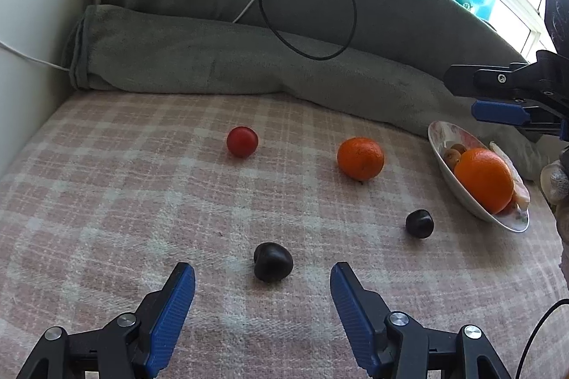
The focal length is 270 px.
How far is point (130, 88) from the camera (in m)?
0.250
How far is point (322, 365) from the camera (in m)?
0.122
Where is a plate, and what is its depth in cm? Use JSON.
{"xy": [443, 135], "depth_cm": 28.1}
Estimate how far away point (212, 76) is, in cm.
25.9
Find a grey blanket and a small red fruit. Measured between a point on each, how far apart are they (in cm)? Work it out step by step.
Grey blanket: at (116, 48), depth ≈ 22.6 cm
Small red fruit: at (242, 141), depth ≈ 20.7 cm
Offset in the image plane ≈ 18.5 cm
Depth offset = 22.6 - 20.7 = 1.9 cm
Total distance = √(offset in the image plane² + depth offset²) = √(18.5² + 1.9²) = 18.6 cm
